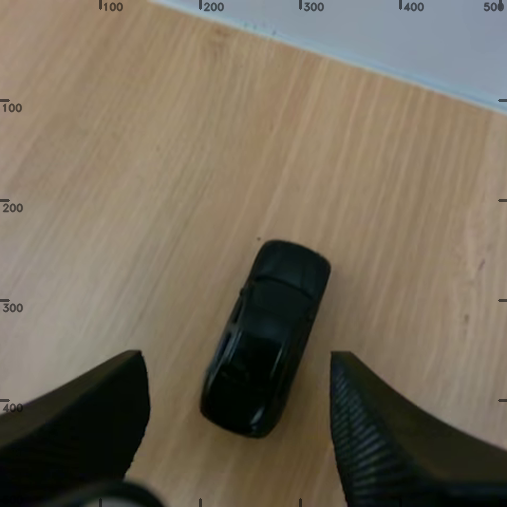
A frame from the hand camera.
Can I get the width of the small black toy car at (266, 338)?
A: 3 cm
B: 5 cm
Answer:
A
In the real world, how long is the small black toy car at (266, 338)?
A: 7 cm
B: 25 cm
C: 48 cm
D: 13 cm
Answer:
A
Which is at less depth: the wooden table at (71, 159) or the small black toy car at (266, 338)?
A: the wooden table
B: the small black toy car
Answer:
B
